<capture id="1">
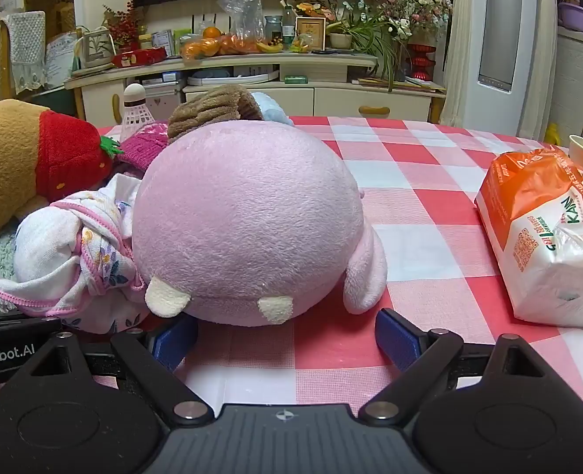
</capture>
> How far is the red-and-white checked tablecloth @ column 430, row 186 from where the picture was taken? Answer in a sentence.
Seen from the camera, the red-and-white checked tablecloth @ column 430, row 186 lies at a depth of 27 cm.
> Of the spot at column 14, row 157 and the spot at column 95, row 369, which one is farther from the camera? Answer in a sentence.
Of the spot at column 95, row 369 and the spot at column 14, row 157, the one farther from the camera is the spot at column 14, row 157.
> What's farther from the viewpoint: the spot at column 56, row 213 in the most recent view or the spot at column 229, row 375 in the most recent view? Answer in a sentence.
Between the spot at column 229, row 375 in the most recent view and the spot at column 56, row 213 in the most recent view, the one that lies farther from the camera is the spot at column 229, row 375 in the most recent view.
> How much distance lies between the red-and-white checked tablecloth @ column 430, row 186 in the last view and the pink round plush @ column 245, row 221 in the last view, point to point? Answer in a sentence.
From the red-and-white checked tablecloth @ column 430, row 186 in the last view to the pink round plush @ column 245, row 221 in the last view it is 22 cm.
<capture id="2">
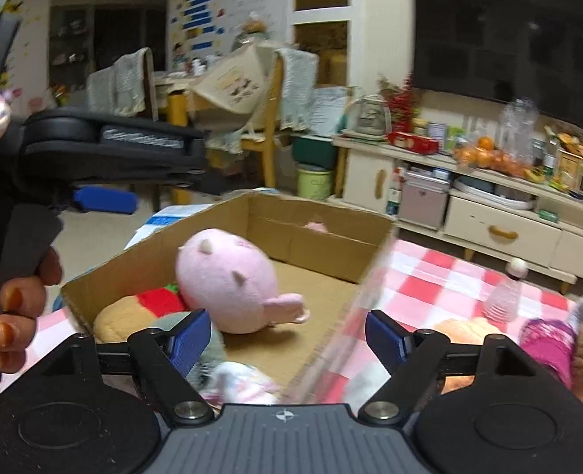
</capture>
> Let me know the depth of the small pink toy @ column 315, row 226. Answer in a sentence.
The camera sees the small pink toy @ column 315, row 226 at a depth of 44 cm.
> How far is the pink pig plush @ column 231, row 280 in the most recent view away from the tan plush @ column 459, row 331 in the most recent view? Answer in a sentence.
The distance separating the pink pig plush @ column 231, row 280 in the most recent view and the tan plush @ column 459, row 331 in the most recent view is roughly 22 cm.
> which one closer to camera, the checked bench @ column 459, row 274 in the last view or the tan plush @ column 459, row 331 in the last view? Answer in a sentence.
Between the checked bench @ column 459, row 274 in the last view and the tan plush @ column 459, row 331 in the last view, the lens is nearest to the tan plush.
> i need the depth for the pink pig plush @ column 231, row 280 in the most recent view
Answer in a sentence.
From the look of it, the pink pig plush @ column 231, row 280 in the most recent view is 29 cm from the camera.
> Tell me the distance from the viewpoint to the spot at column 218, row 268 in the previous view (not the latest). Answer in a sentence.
The spot at column 218, row 268 in the previous view (not the latest) sits 10 cm from the camera.
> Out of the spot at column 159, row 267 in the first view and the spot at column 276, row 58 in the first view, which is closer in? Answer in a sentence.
Comparing the spot at column 159, row 267 in the first view with the spot at column 276, row 58 in the first view, the nearer to the camera is the spot at column 159, row 267 in the first view.
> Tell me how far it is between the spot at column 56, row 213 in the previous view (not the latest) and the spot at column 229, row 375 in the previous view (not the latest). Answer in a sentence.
The actual distance between the spot at column 56, row 213 in the previous view (not the latest) and the spot at column 229, row 375 in the previous view (not the latest) is close to 9 cm.
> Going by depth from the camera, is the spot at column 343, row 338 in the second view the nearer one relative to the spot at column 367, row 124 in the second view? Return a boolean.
true
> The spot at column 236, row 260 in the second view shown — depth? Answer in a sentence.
The image puts the spot at column 236, row 260 in the second view shown at a depth of 30 cm.
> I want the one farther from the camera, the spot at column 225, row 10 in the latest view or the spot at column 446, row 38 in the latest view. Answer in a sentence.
Checking the spot at column 225, row 10 in the latest view against the spot at column 446, row 38 in the latest view, the farther from the camera turns out to be the spot at column 225, row 10 in the latest view.
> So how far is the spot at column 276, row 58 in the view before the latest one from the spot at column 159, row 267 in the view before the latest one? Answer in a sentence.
The distance separating the spot at column 276, row 58 in the view before the latest one and the spot at column 159, row 267 in the view before the latest one is roughly 128 cm.
